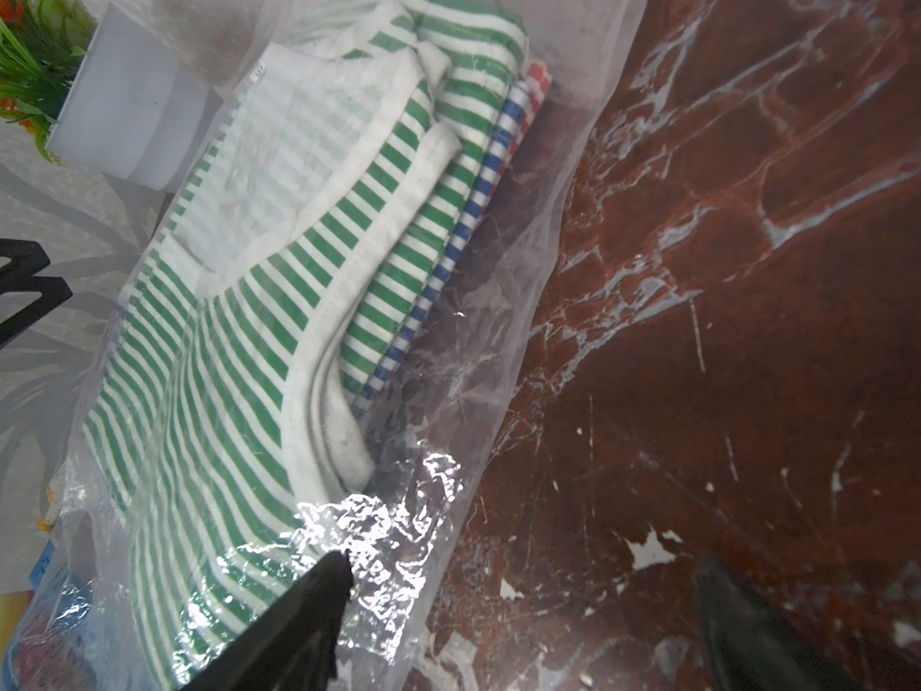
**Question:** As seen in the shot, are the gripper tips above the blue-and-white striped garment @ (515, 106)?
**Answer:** no

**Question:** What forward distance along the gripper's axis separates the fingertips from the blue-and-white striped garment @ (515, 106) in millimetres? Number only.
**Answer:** 116

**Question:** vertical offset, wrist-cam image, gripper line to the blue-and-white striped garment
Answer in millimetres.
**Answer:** up: 99

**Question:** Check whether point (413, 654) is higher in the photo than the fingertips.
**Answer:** no

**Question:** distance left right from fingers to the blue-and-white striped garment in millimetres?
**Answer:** left: 2

